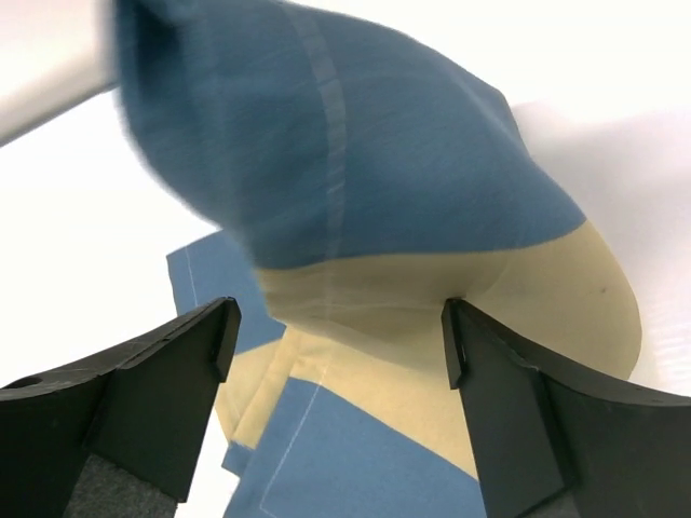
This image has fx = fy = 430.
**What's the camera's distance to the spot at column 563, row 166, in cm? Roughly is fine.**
23 cm

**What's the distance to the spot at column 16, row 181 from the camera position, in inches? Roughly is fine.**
14 in

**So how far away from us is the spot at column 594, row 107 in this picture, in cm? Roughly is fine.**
23 cm

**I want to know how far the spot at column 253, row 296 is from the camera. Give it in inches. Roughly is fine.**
11 in

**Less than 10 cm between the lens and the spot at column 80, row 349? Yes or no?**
no

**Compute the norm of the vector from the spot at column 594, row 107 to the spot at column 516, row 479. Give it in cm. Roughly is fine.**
22 cm

